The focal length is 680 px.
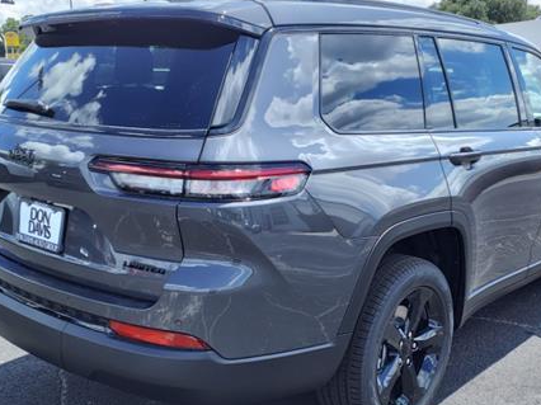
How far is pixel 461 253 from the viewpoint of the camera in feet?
10.6

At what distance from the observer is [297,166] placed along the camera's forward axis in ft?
7.67

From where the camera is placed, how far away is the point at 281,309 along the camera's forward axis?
7.69 ft

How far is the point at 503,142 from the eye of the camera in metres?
3.45

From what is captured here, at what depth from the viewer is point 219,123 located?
2272 mm

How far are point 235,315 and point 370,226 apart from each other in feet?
2.10

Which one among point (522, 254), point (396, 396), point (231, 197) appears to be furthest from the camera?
point (522, 254)

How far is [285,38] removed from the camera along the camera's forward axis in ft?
8.14

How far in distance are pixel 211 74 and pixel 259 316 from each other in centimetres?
85

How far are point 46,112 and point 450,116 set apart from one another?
1.78 meters

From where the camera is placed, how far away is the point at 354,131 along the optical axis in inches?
103

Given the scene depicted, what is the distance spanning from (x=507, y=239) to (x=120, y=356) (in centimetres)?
220

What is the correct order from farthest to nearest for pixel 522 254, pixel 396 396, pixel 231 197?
1. pixel 522 254
2. pixel 396 396
3. pixel 231 197

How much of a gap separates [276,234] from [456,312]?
58.3 inches

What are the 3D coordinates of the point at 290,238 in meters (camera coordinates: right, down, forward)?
(0.07, 0.12, 2.31)

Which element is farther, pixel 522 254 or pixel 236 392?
pixel 522 254

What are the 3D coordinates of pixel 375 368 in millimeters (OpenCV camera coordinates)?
(431, 684, 2755)

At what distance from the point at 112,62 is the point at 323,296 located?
120cm

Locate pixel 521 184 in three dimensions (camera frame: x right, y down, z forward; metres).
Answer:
(1.34, -0.09, 3.59)

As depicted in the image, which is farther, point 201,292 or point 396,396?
point 396,396

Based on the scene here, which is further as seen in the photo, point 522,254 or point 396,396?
point 522,254

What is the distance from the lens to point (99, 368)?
2.40 meters

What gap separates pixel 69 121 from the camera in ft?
8.51
